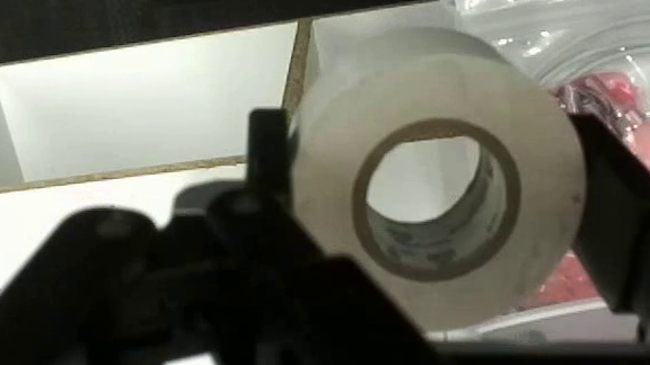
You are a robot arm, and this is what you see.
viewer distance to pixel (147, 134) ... 0.747 m
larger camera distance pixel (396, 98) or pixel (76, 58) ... Pixel (76, 58)
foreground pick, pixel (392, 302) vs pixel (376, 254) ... Pixel (392, 302)
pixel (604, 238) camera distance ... 0.148 m
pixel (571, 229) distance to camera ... 0.157 m
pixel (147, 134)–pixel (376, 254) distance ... 0.615 m
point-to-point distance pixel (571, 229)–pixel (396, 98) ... 0.041 m
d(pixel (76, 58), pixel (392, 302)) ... 0.675 m
